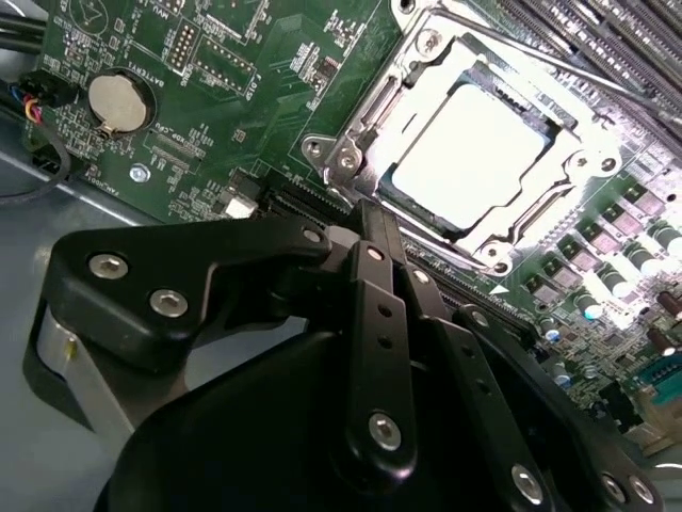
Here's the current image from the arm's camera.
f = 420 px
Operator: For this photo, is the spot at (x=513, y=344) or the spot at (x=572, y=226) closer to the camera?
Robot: the spot at (x=513, y=344)
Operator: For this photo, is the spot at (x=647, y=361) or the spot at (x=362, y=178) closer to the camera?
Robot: the spot at (x=362, y=178)
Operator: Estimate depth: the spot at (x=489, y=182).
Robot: about 0.157 m
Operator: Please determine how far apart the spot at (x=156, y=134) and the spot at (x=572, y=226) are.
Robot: about 0.170 m
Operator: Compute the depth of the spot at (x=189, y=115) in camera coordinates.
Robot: about 0.156 m
